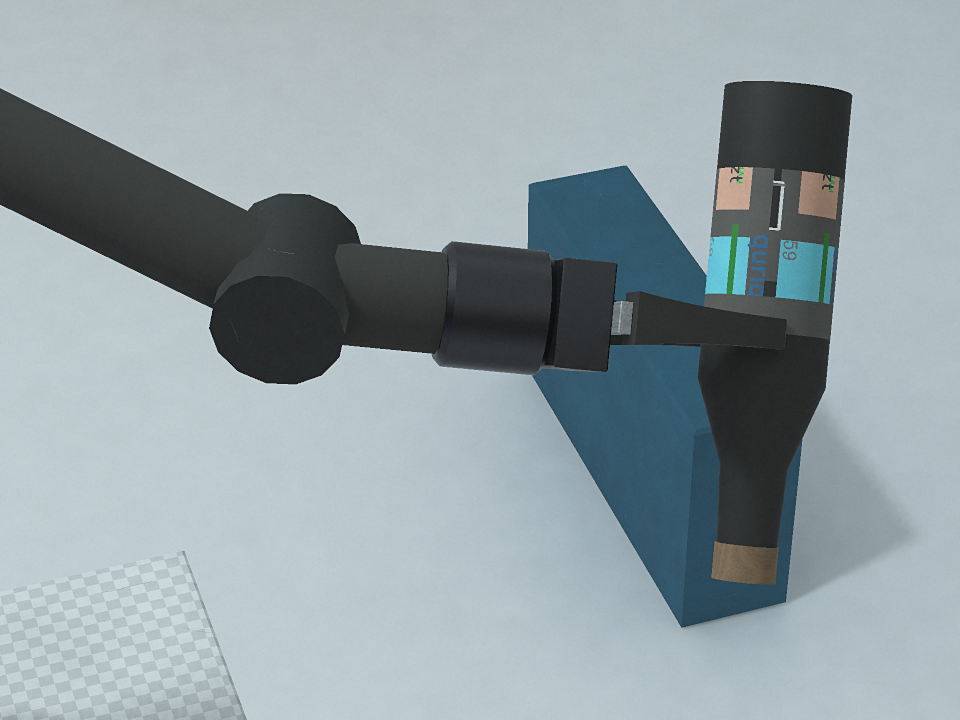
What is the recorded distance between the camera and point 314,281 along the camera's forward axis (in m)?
1.064

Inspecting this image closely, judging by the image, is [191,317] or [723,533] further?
[191,317]

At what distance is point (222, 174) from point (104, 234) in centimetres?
210.6

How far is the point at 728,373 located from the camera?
1.113 m

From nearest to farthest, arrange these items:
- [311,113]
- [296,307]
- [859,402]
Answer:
[296,307], [859,402], [311,113]

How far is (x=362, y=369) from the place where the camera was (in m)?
2.832

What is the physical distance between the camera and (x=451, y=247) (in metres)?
1.103

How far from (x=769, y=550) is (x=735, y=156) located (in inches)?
7.22

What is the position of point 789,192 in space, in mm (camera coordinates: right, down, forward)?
(142, -77, 1108)

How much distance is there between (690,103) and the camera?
3.306 metres

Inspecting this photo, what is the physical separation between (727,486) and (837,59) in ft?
7.727

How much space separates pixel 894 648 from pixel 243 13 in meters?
1.520

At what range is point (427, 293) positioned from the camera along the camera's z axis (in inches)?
42.90

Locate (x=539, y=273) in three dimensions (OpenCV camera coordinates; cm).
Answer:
(2.7, -3.9, 109.7)

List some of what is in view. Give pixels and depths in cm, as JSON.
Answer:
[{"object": "bottle", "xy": [773, 279], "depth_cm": 110.8}]

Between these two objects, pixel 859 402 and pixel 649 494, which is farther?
pixel 859 402

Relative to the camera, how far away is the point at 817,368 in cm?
111.8

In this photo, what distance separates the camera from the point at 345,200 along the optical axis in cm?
311.7
